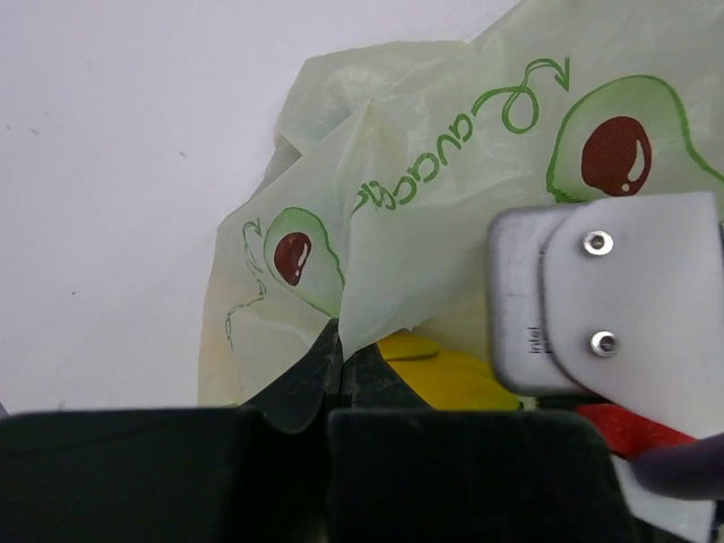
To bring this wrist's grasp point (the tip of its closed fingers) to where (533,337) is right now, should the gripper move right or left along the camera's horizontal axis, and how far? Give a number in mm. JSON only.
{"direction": "right", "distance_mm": 42}

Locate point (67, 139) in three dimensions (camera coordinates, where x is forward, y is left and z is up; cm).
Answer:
(37.6, 25.6, 11.9)

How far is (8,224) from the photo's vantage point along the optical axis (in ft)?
1.285

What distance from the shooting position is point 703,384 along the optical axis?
0.077m

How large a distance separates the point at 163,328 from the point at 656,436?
1.187 ft

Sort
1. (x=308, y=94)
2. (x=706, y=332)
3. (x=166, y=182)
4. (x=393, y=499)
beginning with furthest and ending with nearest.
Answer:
(x=166, y=182)
(x=308, y=94)
(x=706, y=332)
(x=393, y=499)

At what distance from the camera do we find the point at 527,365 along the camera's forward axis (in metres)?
0.094

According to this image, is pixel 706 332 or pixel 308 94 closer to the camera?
pixel 706 332

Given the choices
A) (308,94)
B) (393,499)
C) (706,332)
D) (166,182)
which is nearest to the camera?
(393,499)

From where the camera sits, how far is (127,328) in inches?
14.66

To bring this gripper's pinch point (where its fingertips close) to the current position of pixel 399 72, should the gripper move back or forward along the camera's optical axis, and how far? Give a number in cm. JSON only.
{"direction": "forward", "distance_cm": 15.8}

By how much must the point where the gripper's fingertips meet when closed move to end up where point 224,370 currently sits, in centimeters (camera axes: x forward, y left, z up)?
(19.3, 10.3, -5.6)

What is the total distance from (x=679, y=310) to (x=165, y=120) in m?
0.378

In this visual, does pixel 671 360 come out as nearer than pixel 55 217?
Yes

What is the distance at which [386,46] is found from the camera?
1.031ft

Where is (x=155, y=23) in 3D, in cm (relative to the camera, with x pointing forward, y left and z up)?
(35.5, 17.0, 20.6)

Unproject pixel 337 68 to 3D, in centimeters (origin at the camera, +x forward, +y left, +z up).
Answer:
(31.4, 2.0, 15.0)

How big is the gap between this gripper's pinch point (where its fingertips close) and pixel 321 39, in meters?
0.265

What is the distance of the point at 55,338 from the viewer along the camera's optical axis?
38.7cm

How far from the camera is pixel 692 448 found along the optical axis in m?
0.070

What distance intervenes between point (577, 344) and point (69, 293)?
1.379 ft

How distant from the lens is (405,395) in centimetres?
8.4

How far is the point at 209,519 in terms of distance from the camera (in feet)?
0.102

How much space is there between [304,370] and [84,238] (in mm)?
364

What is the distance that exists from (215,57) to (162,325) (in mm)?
220

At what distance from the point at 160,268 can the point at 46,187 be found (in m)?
0.131

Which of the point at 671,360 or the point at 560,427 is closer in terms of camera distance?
the point at 560,427
